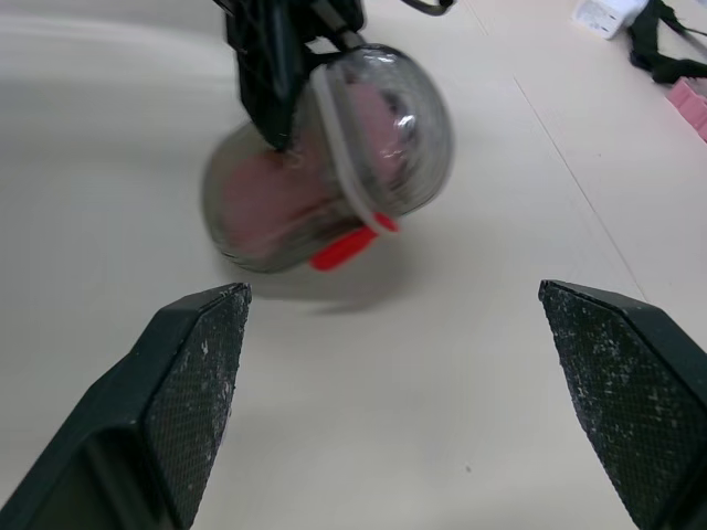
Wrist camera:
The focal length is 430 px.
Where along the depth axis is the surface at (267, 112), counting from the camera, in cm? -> I'd say 15.9 centimetres.
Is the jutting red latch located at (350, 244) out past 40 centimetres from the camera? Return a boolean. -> false
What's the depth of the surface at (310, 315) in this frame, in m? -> That's 0.183 metres.
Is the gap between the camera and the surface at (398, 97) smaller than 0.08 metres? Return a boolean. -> false
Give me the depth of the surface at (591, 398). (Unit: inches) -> 3.2 inches.
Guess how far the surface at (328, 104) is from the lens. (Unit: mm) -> Depth: 149 millimetres.
